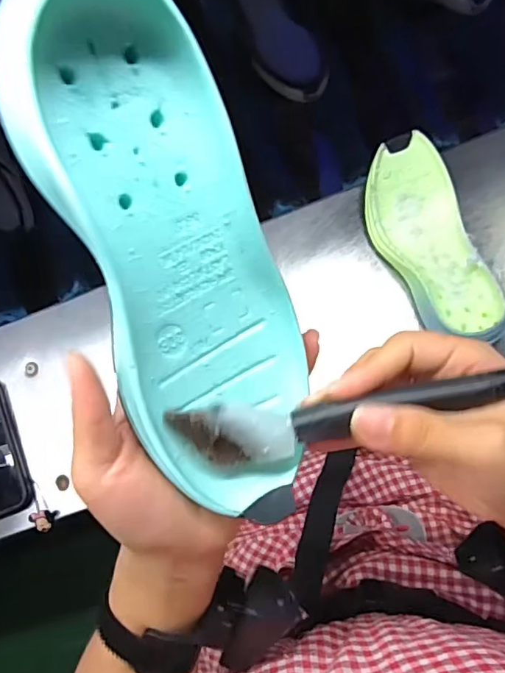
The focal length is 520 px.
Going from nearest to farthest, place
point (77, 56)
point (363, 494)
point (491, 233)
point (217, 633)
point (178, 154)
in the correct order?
point (77, 56) < point (178, 154) < point (217, 633) < point (363, 494) < point (491, 233)

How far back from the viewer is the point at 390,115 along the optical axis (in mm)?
707

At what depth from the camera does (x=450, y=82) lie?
709mm

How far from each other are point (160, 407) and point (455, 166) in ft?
1.739

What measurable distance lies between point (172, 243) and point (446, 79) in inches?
24.67

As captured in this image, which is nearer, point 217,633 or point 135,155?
point 135,155

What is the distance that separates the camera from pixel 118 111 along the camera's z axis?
0.650 ft

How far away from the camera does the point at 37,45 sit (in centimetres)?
17.1

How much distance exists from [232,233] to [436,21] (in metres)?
0.629

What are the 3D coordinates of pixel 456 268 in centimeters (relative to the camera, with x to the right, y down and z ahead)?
(20.6, -6.4, 55.0)

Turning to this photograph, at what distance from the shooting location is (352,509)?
1.682 ft

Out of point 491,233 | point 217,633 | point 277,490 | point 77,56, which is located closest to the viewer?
point 77,56

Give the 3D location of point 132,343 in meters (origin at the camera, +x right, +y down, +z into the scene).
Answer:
(-0.046, 0.004, 0.203)

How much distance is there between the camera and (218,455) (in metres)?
0.224

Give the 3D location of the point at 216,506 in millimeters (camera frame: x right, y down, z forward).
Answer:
(-16, 77, 226)

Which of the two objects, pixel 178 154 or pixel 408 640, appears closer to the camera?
pixel 178 154

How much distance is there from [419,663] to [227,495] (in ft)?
0.471

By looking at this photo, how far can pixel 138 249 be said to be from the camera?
0.207 meters

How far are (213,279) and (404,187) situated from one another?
0.407 metres

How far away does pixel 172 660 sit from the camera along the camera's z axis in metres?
0.249

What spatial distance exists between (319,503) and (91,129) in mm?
371

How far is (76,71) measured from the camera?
7.46 inches

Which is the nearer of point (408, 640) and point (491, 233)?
point (408, 640)
